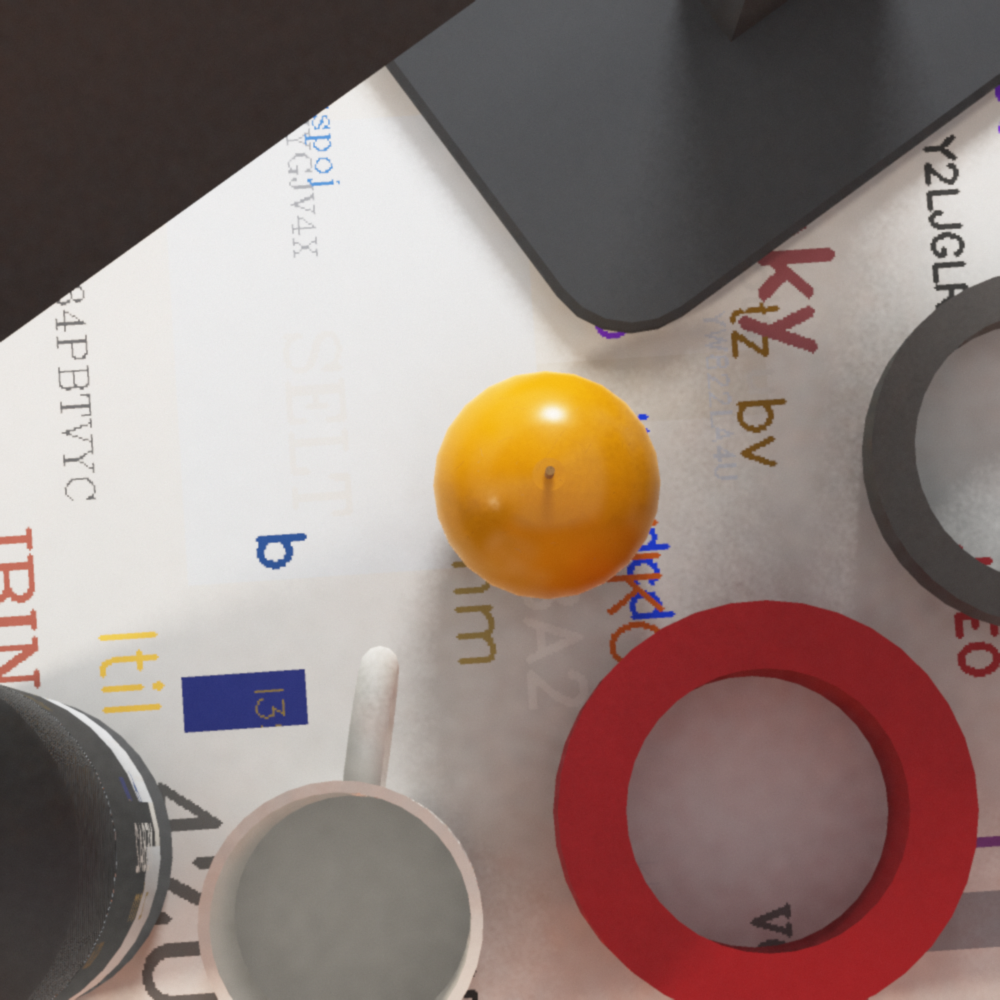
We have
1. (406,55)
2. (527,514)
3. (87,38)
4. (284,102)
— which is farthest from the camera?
(406,55)

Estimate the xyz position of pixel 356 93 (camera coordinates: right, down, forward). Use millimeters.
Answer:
(-41, -117, 974)

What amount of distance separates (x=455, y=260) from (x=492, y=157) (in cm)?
3.1

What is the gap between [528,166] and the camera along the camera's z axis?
0.96m

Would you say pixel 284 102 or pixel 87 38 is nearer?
pixel 87 38

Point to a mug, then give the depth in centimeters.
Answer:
(343, 883), 94.9 centimeters

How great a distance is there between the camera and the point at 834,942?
0.91 m

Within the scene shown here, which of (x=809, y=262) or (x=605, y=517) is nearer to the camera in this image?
(x=605, y=517)

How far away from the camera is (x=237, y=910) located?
94.8cm

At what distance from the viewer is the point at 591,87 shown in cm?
96.5

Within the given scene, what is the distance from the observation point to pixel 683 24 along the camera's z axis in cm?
96.7

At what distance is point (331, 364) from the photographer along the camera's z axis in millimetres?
967

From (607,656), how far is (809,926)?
94 mm

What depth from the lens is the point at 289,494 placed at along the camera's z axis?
96.3 cm

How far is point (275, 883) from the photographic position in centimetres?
94.9

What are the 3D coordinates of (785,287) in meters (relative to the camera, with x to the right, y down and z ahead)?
(0.082, -0.061, 0.970)

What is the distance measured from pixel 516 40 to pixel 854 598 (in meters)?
0.18

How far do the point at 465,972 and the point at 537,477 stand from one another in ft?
0.45
